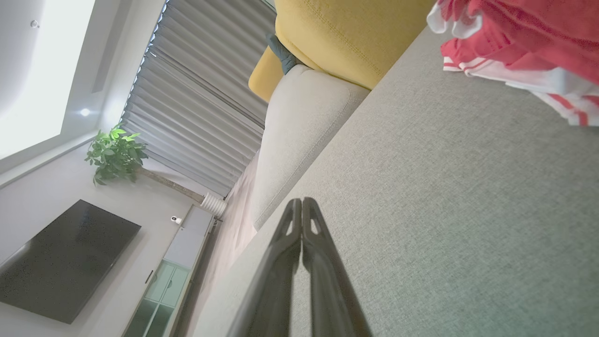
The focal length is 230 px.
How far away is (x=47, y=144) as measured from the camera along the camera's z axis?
279.8cm

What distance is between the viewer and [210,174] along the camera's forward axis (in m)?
4.241

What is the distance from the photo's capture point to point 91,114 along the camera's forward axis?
341.6 cm

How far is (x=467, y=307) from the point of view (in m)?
0.137

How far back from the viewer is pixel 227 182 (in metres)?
4.342

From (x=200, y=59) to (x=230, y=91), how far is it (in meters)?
0.587

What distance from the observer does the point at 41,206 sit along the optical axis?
7.623 ft

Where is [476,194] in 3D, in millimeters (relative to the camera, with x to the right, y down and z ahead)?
(126, 5, 161)

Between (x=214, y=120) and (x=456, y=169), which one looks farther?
(x=214, y=120)

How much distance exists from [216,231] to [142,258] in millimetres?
963

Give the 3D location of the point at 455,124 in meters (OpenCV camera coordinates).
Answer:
(0.139, -0.056, 0.203)

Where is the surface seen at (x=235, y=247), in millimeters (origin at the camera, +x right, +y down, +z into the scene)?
(-597, 558, 2119)

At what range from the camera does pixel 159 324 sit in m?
2.026

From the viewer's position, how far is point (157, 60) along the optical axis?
3278 mm

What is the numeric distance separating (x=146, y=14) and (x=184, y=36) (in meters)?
0.519

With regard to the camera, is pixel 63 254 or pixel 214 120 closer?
pixel 63 254

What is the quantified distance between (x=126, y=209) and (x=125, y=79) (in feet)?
6.493

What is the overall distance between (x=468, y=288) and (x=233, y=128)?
158.59 inches

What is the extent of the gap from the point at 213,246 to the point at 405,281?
10.150ft

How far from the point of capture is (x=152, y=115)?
365.5cm

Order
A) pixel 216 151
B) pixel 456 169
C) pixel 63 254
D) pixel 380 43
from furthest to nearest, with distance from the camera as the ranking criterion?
pixel 216 151, pixel 63 254, pixel 380 43, pixel 456 169

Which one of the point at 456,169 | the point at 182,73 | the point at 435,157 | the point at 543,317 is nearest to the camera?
the point at 543,317

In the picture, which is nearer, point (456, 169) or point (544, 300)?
point (544, 300)
